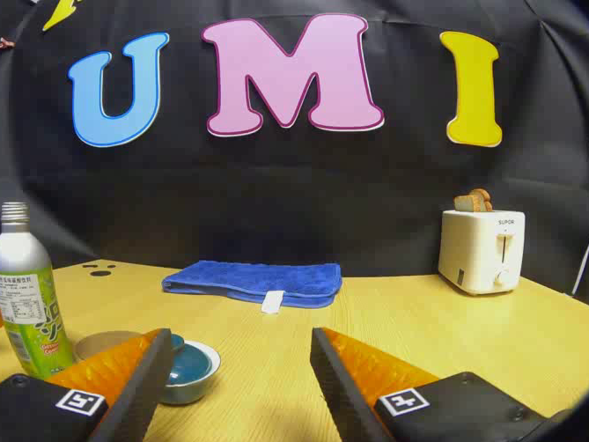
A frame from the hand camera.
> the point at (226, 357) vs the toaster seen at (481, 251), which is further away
Measured from the camera, the farther of the point at (226, 357) and the toaster seen at (481, 251) is the toaster seen at (481, 251).
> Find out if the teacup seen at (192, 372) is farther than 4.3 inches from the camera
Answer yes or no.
yes
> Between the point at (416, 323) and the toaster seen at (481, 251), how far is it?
The real-world distance between the toaster seen at (481, 251) and the point at (416, 323) is approximately 6.8 inches.
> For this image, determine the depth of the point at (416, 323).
In camera coordinates, the point at (416, 323) has a depth of 13.6 inches.
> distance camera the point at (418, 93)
The point at (418, 93) has a depth from the camera of 18.8 inches.
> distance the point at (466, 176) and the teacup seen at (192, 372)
The actual distance between the point at (466, 176) and the teacup seen at (192, 372) is close to 23.4 inches.
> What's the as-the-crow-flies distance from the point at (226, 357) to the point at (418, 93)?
In the real scene, the point at (226, 357) and the point at (418, 93) are separated by 23.6 inches, point to point.
